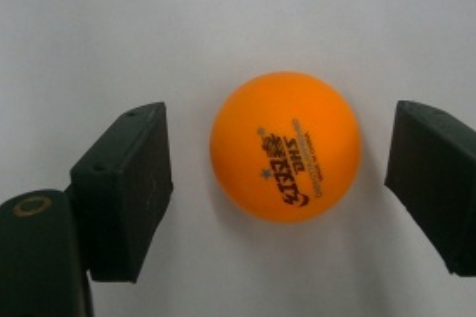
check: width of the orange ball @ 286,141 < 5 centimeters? Yes
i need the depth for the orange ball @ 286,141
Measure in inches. 3.3
